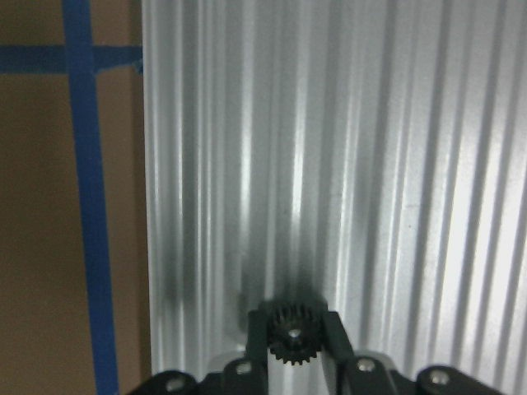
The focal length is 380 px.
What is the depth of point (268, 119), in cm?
14.4
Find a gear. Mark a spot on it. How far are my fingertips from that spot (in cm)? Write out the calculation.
Where the fingertips would meet: pixel (293, 335), depth ≈ 16.0 cm
Gear: pixel (295, 336), depth ≈ 15.1 cm
Ahead = object depth - fingertip depth = 15.1 - 16.0 = -0.9 cm
Right of the fingertips ≈ 0.0 cm
Down from the fingertips ≈ -0.3 cm
Total distance = √(ahead² + right² + down²) = √((-0.9)² + 0.0² + (-0.3)²) = 0.9 cm
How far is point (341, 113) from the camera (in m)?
0.144
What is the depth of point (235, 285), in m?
0.156
